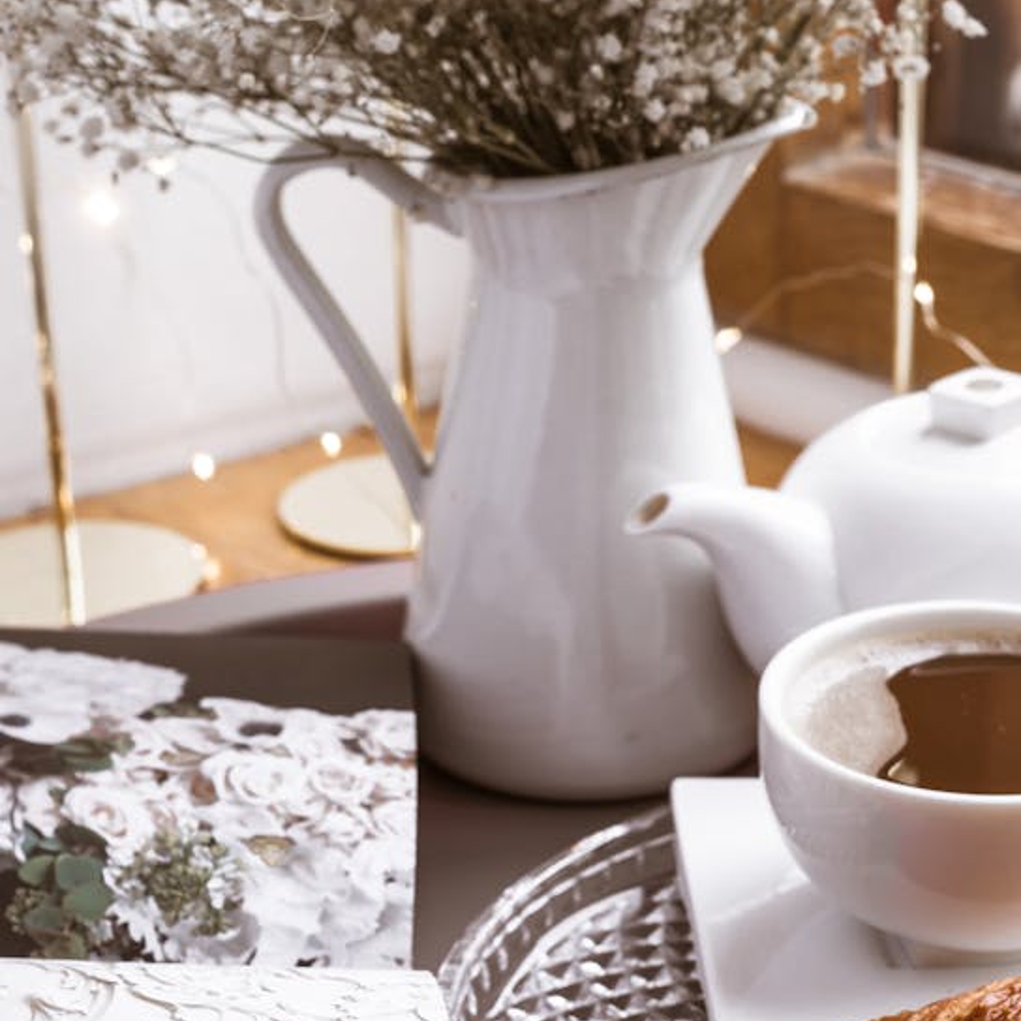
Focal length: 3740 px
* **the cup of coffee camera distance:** 877 millimeters
